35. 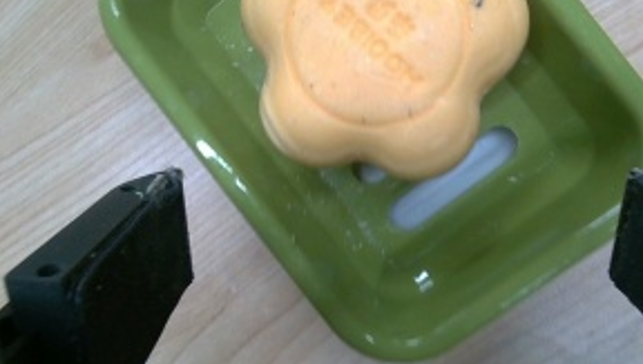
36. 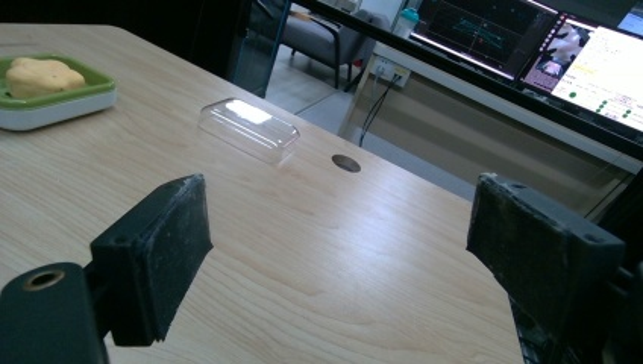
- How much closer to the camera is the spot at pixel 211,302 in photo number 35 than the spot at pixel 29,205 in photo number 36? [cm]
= 9.3
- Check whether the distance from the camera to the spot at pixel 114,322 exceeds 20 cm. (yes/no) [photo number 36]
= No.
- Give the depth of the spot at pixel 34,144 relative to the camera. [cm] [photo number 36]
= 31.4
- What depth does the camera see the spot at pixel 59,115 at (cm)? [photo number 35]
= 16.7
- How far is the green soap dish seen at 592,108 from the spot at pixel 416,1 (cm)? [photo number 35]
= 5.4
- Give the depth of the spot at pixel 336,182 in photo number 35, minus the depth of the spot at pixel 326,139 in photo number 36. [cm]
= -42.4
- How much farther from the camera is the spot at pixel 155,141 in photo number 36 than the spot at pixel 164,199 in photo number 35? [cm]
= 29.7
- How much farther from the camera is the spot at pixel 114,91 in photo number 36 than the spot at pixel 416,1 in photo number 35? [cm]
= 29.8
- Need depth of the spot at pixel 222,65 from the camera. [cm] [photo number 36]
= 126.8
